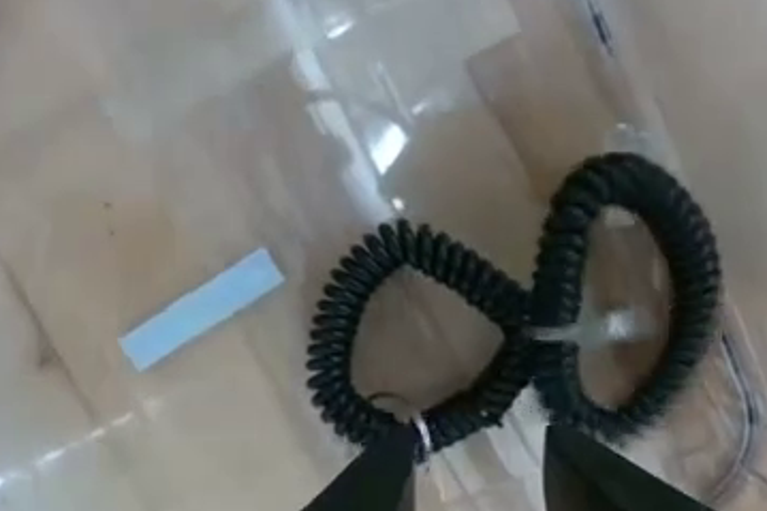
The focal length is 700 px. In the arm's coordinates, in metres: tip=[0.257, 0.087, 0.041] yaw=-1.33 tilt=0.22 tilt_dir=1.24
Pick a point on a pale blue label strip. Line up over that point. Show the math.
Pale blue label strip: pixel (201, 308)
Going straight down, the gripper lands at: (510, 390)
Gap right in the picture ≈ -0.073 m
Gap up in the picture ≈ 0.013 m
Picture right, in the arm's axes = (cos(yaw), sin(yaw)) = (cos(-1.33), sin(-1.33)) = (0.238, -0.971)
Picture up, in the arm's axes = (-sin(yaw), cos(yaw)) = (0.971, 0.238)
Move = gap right * picture right + gap up * picture up = -0.073 * (0.238, -0.971) + 0.013 * (0.971, 0.238) = (-0.005, 0.074) m
New position = tip + move = (0.257, 0.087) + (-0.005, 0.074) = (0.252, 0.161) m
Distance to move = sqrt((-0.005)^2 + 0.074^2) = 0.074 m
Lined up before the move (within 0.02 m)? 0.074 >= 0.02, so no
